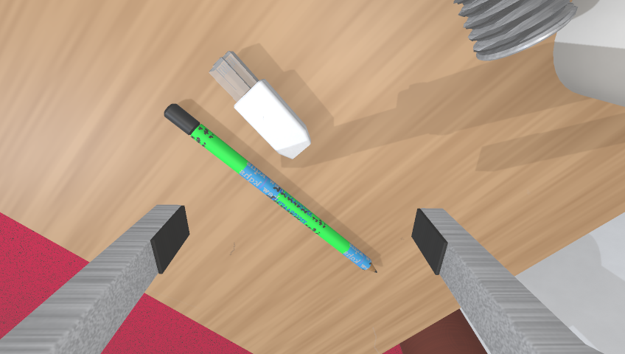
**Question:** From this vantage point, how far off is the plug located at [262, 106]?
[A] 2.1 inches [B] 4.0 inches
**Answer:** [B] 4.0 inches

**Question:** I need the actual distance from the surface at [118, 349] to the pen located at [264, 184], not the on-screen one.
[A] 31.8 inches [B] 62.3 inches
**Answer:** [B] 62.3 inches

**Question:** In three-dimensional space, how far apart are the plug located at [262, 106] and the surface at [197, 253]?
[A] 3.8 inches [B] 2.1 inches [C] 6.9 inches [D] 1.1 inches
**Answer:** [A] 3.8 inches

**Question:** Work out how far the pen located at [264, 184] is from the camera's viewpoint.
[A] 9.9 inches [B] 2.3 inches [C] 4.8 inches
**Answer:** [C] 4.8 inches

